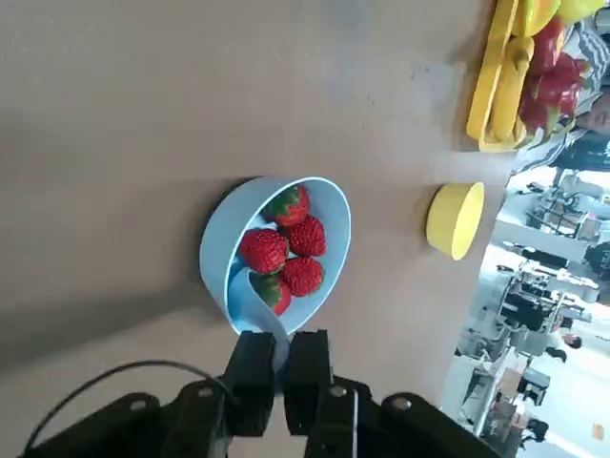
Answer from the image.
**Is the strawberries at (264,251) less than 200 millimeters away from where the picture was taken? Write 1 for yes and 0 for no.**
0

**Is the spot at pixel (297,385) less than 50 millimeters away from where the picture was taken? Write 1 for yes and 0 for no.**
0

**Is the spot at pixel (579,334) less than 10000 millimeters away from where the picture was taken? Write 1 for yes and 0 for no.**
1

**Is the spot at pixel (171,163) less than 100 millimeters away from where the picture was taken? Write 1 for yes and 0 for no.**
0

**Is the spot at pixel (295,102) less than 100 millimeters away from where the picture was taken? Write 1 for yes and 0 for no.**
0

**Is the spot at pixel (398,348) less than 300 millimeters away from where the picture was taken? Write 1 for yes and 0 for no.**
0

